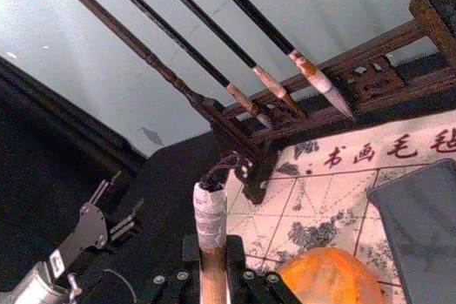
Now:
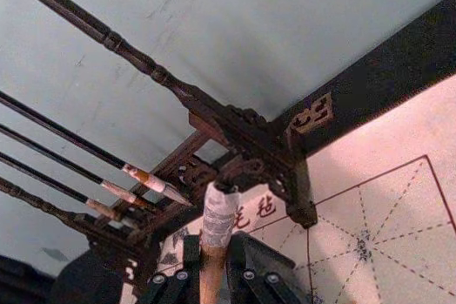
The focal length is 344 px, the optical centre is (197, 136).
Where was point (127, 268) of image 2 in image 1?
[243, 166]
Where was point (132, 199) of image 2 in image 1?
[281, 94]
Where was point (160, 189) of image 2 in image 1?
[324, 89]
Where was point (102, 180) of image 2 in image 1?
[255, 64]
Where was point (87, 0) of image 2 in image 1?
out of view
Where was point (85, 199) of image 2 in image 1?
[227, 82]
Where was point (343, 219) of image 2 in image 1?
out of view
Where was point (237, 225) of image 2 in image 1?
[395, 153]
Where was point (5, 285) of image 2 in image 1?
[105, 151]
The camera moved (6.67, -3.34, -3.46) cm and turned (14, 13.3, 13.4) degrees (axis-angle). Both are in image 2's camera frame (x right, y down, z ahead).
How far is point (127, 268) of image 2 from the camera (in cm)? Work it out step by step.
In image 1: (243, 166)
Lens distortion: small
With the camera's turn undone = (243, 166) rotated by (-14, -13.3, -13.4) degrees = (180, 251)
Parallax in x = 180 - 127 = 53 px
Pixels from centre = 180 - 197 = -17 px
Depth = (focal length * move right - pixels from centre * move ahead) / parallax = (344 * 6.67 - (-17) * (-3.46)) / 53 = (2294.48 - 58.82) / 53 = 2235.66 / 53 = 42.2 cm
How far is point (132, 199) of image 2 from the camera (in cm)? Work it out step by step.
In image 1: (281, 94)
Lens distortion: small
With the camera's turn undone = (281, 94) rotated by (-14, -13.3, -13.4) degrees = (198, 169)
Parallax in x = 198 - 132 = 66 px
Pixels from centre = 198 - 197 = 1 px
Depth = (focal length * move right - pixels from centre * move ahead) / parallax = (344 * 6.67 - 1 * (-3.46)) / 66 = (2294.48 - (-3.46)) / 66 = 2297.94 / 66 = 34.8 cm
